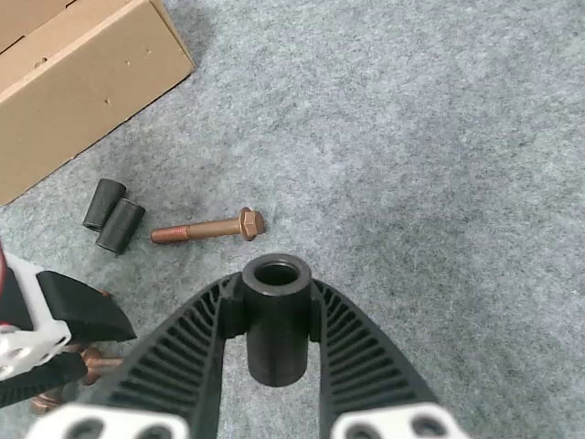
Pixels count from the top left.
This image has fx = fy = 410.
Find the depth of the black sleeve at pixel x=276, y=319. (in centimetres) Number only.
11.7

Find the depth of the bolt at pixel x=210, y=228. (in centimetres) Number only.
25.4

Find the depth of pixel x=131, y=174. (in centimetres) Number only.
30.2

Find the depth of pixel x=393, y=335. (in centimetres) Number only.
21.3

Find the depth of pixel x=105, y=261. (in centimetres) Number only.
27.6

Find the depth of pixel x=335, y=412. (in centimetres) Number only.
8.1

